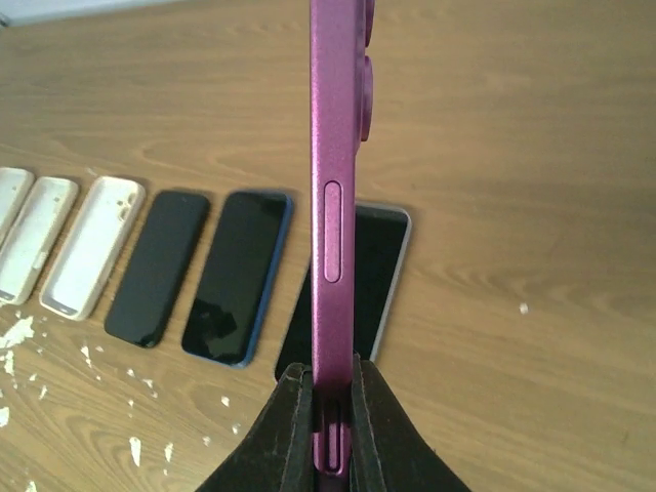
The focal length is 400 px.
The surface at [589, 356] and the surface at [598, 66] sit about 20 centimetres from each other.
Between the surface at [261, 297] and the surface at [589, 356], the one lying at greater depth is the surface at [261, 297].
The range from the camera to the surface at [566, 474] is 21 centimetres.
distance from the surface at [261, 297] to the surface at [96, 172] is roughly 30 centimetres
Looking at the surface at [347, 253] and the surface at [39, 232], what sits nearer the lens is the surface at [347, 253].
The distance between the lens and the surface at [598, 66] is 28 centimetres.
